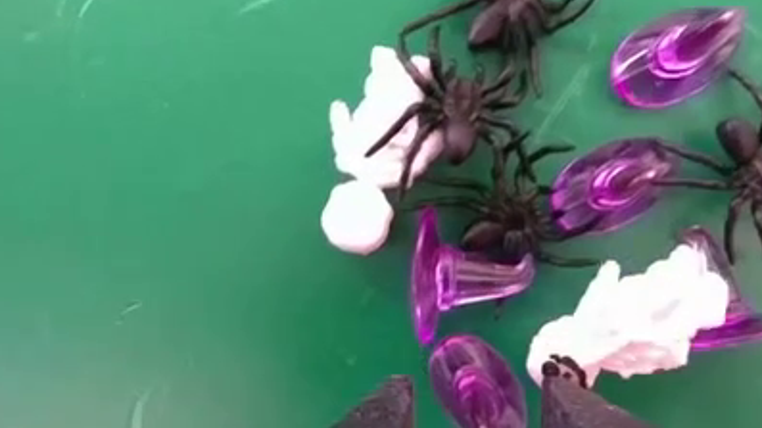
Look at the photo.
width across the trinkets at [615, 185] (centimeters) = 1.4
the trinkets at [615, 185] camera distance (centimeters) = 11.1
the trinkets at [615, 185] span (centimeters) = 2.5
